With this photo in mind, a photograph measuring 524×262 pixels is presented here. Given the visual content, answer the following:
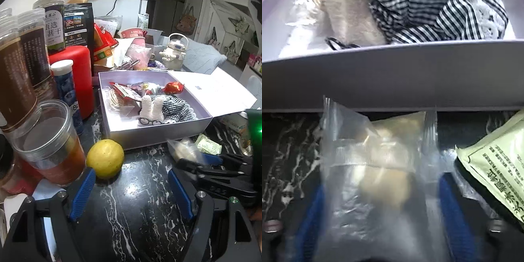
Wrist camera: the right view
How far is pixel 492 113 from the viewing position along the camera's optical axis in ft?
0.483

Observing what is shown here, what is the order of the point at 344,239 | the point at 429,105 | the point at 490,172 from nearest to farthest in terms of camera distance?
the point at 344,239 → the point at 490,172 → the point at 429,105

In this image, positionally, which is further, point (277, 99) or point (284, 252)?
point (277, 99)

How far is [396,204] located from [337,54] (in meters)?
0.078

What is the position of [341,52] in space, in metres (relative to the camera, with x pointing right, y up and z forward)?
(-0.026, 0.039, 0.117)

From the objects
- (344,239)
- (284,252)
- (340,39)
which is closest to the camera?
(284,252)

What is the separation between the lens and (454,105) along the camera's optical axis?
0.481 ft

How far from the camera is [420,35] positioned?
0.143m

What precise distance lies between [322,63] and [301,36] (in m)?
0.128

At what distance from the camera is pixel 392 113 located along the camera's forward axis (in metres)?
0.162

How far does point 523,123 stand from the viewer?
0.128 metres

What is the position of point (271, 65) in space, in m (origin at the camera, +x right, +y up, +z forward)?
(-0.073, 0.038, 0.132)

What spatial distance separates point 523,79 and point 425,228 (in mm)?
92

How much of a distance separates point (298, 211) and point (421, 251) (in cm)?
6.1

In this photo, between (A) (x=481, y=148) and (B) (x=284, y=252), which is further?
(A) (x=481, y=148)

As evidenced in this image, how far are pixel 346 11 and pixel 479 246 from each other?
15.7 cm

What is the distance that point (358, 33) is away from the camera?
158 millimetres

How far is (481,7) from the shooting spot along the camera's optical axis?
12.4cm

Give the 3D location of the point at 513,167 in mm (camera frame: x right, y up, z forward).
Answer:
(63, -20, 118)

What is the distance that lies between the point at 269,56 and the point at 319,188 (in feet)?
0.534

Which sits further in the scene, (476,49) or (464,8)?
(464,8)

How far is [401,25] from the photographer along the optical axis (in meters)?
0.146

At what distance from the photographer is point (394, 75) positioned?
0.128m
